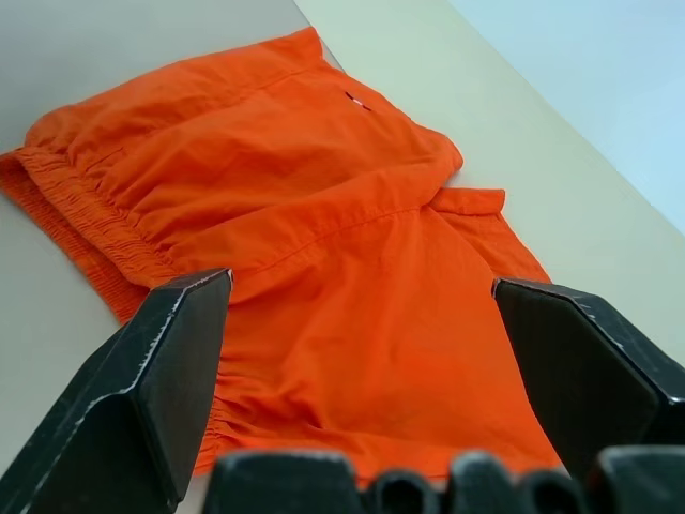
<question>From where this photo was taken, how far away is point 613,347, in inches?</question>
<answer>2.5</answer>
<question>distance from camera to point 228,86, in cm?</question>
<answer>34.1</answer>
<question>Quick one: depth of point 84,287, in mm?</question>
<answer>242</answer>
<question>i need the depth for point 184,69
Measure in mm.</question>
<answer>334</answer>
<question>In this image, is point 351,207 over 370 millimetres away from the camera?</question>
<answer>no</answer>
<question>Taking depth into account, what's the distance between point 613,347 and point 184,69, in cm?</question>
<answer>35.6</answer>
